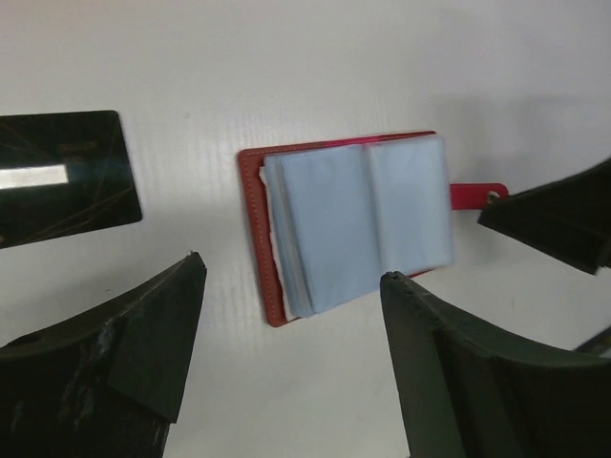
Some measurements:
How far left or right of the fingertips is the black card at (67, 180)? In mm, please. Estimate: 102mm left.
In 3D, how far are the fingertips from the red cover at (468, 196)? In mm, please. My estimate: 202mm.
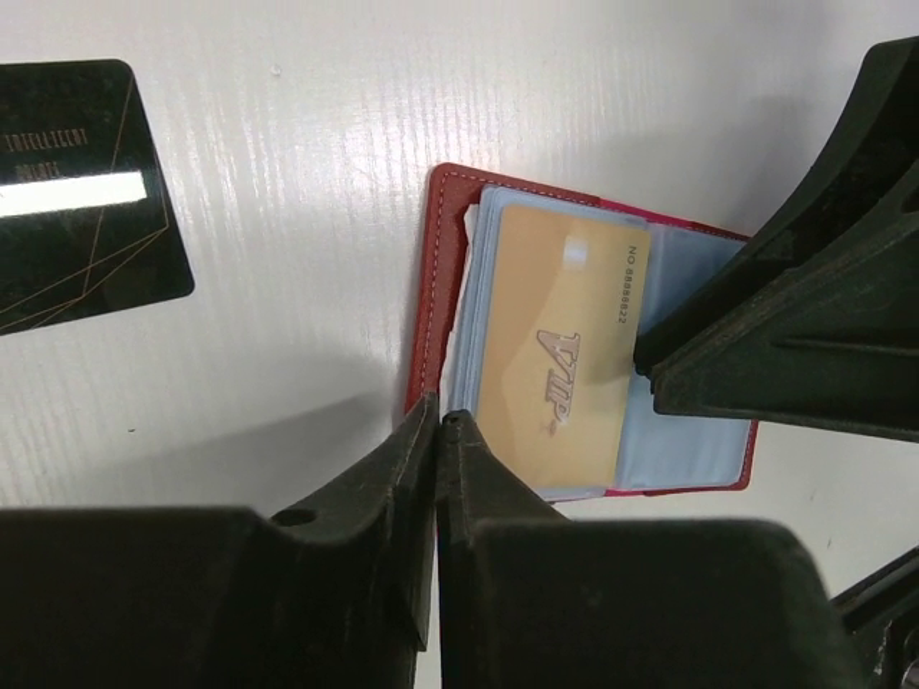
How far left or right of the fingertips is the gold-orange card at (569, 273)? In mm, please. Estimate: 39mm right.
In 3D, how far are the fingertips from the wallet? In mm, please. My estimate: 97mm.
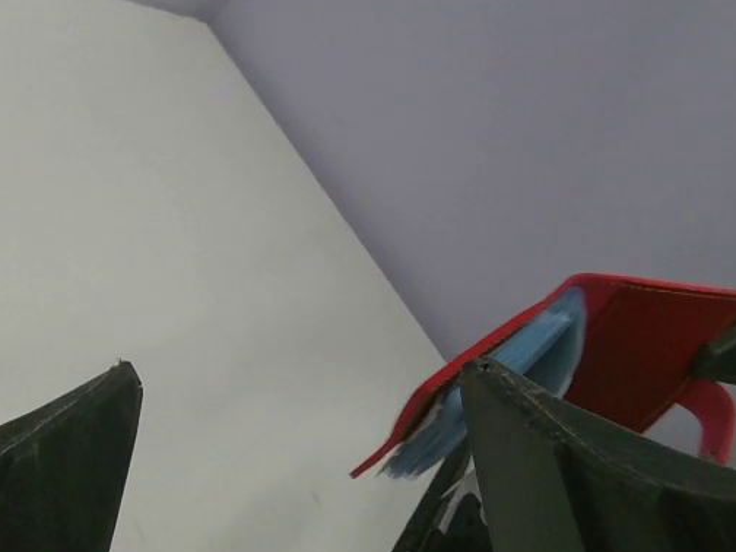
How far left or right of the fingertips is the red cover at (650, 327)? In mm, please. Estimate: 134mm right.
